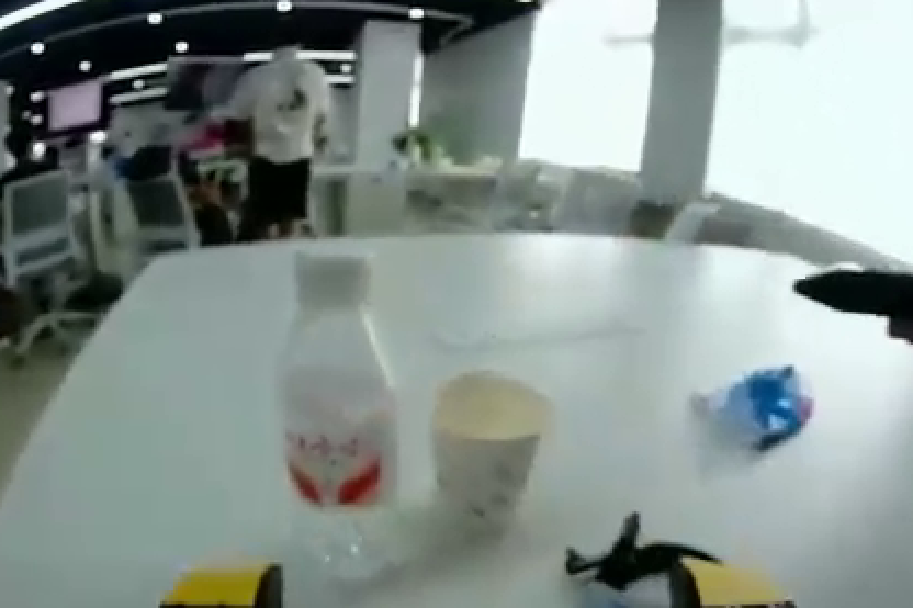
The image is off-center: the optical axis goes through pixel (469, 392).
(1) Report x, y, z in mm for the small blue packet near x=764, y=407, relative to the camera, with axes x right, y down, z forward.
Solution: (305, 35, 419)
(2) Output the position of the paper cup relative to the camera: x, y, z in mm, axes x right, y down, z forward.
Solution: (10, 26, 270)
